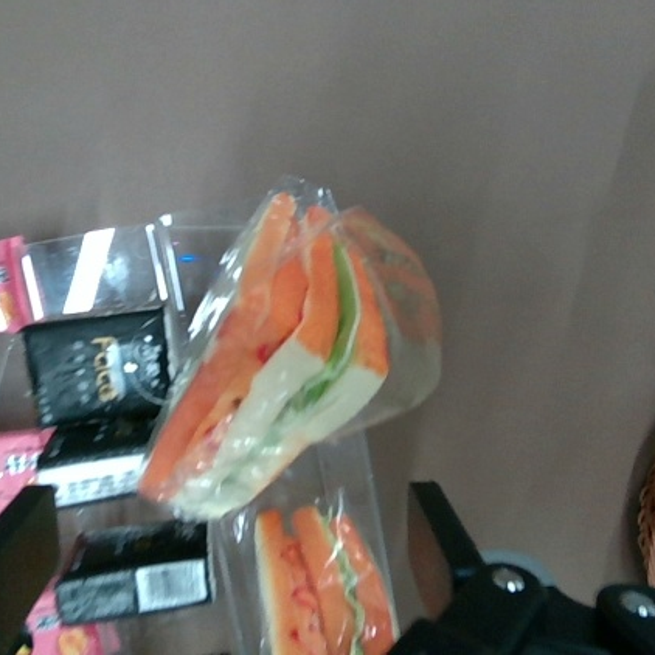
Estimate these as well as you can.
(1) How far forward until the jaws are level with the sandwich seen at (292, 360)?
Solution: Roughly 1.0 inches.
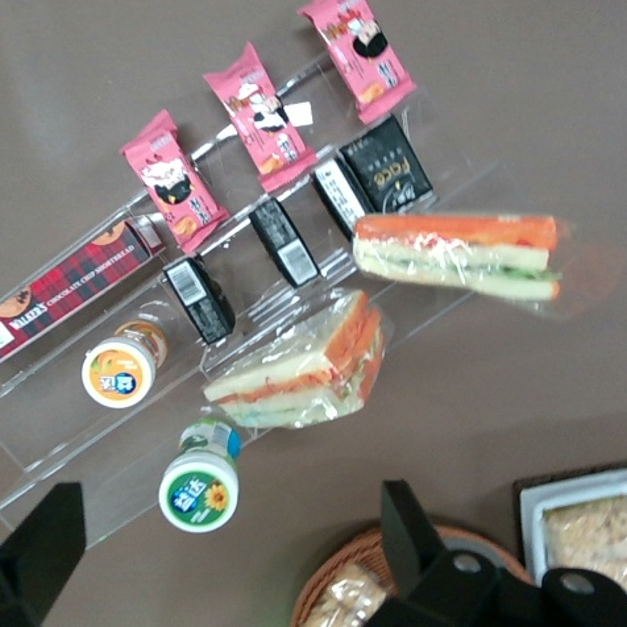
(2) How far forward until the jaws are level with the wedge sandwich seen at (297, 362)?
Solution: Roughly 6.7 inches.
